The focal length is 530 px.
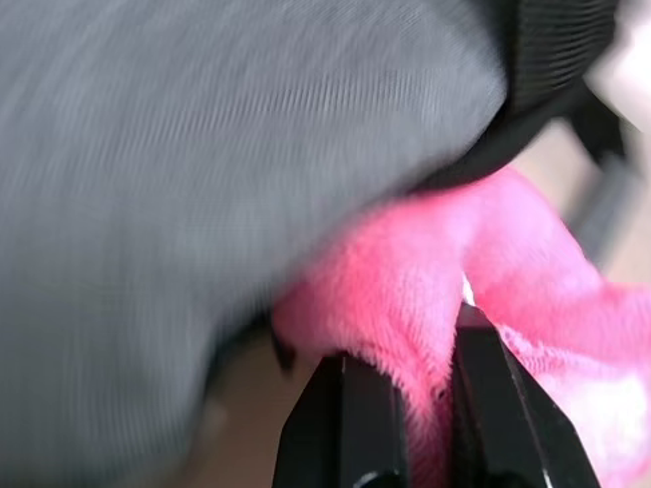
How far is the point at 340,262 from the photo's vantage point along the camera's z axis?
0.246 ft

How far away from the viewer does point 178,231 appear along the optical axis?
6.6 centimetres

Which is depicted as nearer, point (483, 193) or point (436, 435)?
point (436, 435)

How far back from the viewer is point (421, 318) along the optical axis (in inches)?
2.85

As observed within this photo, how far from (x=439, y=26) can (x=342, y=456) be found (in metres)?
0.064

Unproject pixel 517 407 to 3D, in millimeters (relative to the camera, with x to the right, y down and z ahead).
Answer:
(24, 20, 64)

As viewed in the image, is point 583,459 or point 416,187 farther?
point 416,187

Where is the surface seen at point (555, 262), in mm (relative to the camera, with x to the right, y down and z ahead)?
(47, 4, 104)

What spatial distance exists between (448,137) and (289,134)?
0.026 meters

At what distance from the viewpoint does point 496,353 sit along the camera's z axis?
72mm

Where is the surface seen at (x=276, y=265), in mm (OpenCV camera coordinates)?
(-7, 3, 72)

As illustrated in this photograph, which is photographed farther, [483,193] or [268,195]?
[483,193]

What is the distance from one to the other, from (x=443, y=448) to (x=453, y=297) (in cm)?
2.2

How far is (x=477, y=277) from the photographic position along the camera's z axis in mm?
101

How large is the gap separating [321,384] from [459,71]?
5.1cm

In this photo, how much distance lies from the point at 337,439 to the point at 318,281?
0.073ft

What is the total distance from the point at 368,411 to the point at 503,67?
2.34 inches

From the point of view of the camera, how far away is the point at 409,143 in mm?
78

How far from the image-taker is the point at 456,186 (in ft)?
0.305

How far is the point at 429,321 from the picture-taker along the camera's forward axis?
73mm

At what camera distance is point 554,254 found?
10.5 centimetres
